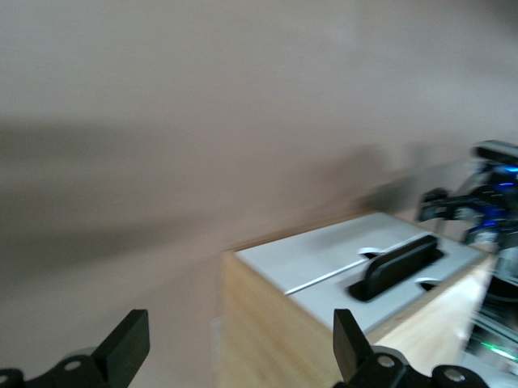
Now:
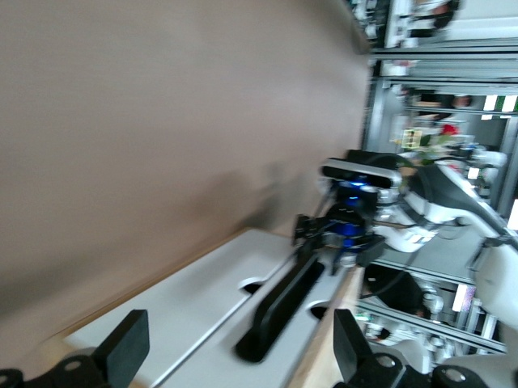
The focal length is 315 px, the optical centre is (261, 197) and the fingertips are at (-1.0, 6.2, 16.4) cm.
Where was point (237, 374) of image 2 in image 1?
[347, 304]
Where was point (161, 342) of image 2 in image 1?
[293, 271]
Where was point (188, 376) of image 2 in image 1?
[310, 295]
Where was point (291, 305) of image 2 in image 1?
[401, 273]
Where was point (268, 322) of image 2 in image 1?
[377, 277]
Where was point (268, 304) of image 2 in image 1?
[379, 263]
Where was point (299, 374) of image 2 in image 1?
[396, 319]
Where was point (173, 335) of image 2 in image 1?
[303, 269]
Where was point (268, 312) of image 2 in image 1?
[378, 269]
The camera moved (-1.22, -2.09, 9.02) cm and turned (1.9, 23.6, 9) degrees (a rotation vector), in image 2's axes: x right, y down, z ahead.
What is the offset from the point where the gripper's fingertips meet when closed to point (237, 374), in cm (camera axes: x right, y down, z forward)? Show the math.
Match in image 1: (347, 304)
Lens distortion: small
Without the rotation = (347, 304) rotated by (-1.9, -23.6, -9) degrees = (232, 307)
Shift in y = 307 - 374 = -67 px
Pixels from centre = 307 - 197 = 110 px
Depth = (focal length · move down - pixels from centre · move ahead) / shift = (315 · (-2.09) - 110 · 9.02) / (-67) = (-658.35 - 992.2) / (-67) = -1650.55 / (-67) = 24.6 cm
Right of the camera ≈ -1.9 cm
Down from the camera ≈ 14.0 cm
From the fingertips = (right, down, depth) - fingertips = (-1.9, 14.0, 24.6) - (-1.0, 6.2, 16.4) = (-0.9, 7.8, 8.2) cm
Would the fingertips close on that exact spot? no
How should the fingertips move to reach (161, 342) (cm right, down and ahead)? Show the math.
Match in image 1: (293, 271)
Lens distortion: small
Without the rotation = (293, 271) rotated by (-1.9, -23.6, -9) degrees = (173, 290)
Shift in y = 290 - 342 = -52 px
Pixels from centre = 290 - 197 = 93 px
Depth = (focal length · move down - pixels from centre · move ahead) / shift = (315 · (-2.09) - 93 · 9.02) / (-52) = (-658.35 - 838.86) / (-52) = -1497.21 / (-52) = 28.8 cm
Right of the camera ≈ -9.3 cm
Down from the camera ≈ 13.4 cm
From the fingertips = (right, down, depth) - fingertips = (-9.3, 13.4, 28.8) - (-1.0, 6.2, 16.4) = (-8.3, 7.2, 12.4) cm
Would the fingertips close on that exact spot? no
